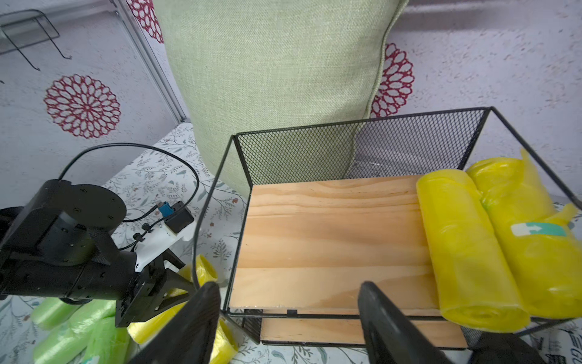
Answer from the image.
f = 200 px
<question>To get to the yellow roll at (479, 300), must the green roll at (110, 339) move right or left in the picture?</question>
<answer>Right</answer>
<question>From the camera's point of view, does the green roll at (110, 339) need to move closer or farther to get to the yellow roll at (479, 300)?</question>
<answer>Closer</answer>
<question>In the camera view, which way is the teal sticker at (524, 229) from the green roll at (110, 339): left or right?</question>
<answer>Right</answer>
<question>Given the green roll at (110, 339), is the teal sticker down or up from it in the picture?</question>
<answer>Up</answer>
